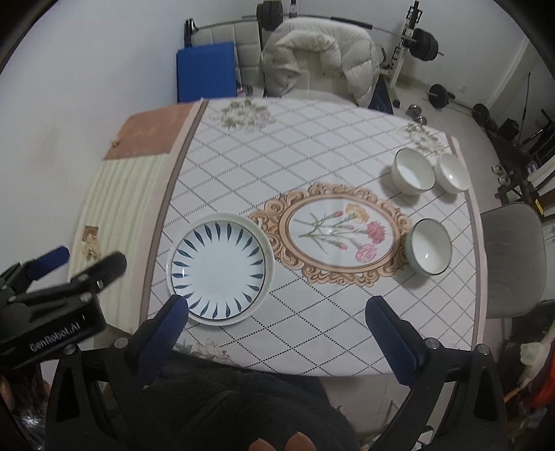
At what distance from the camera does the point at [207, 339] appear? Report lengths in cm.
Roughly 35.2 centimetres.

How far from the camera would you say the point at [377, 222] is? Report lengths in cm.
Roughly 39.9 centimetres.

Tell which is farther away: the point at [350, 144] or the point at [318, 269].
The point at [350, 144].

what depth is the point at [212, 102] at
Report lengths in cm.
Roughly 52.9 centimetres.

